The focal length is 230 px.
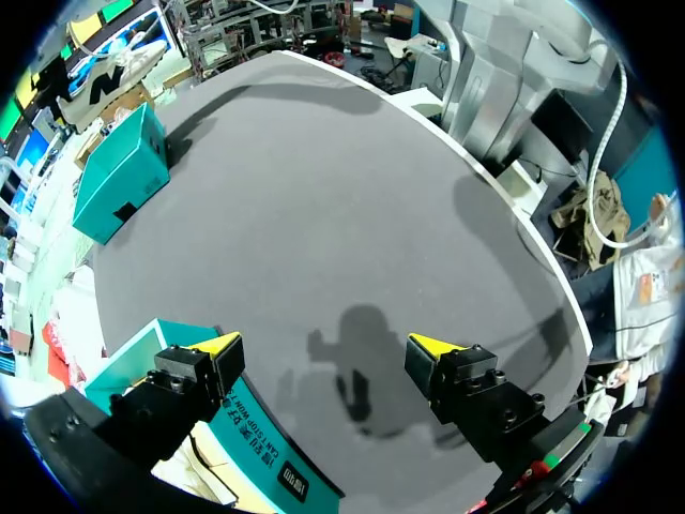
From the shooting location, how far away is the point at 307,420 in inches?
10.69

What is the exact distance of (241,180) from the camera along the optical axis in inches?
16.76

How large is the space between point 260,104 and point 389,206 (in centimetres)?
49.2

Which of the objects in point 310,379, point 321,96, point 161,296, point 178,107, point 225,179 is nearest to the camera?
point 310,379

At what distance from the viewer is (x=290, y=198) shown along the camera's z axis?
403mm

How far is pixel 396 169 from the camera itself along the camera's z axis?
41.8cm

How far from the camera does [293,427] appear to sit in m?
0.267

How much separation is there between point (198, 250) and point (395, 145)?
0.461m

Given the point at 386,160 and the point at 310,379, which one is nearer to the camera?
the point at 310,379

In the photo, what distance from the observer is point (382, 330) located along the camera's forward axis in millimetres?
317

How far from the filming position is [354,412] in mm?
274

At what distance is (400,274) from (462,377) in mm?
285

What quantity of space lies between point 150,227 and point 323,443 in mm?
566

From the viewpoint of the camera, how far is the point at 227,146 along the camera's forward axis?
470 millimetres

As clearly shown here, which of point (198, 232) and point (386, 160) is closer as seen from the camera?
point (198, 232)

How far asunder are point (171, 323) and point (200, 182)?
34.6 cm

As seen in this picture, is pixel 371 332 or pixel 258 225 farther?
pixel 258 225

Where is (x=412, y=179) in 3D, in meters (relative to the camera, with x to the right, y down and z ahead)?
(0.155, -0.149, 0.409)

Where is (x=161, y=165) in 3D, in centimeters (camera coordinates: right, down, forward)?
(-43.2, -22.4, 41.1)

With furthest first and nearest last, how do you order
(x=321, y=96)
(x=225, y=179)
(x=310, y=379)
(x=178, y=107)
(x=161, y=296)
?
1. (x=178, y=107)
2. (x=321, y=96)
3. (x=225, y=179)
4. (x=161, y=296)
5. (x=310, y=379)

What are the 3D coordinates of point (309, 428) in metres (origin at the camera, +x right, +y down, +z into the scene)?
(-0.036, 0.263, 0.266)

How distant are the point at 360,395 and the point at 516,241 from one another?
1.373 ft

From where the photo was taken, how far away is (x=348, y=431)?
0.864 feet
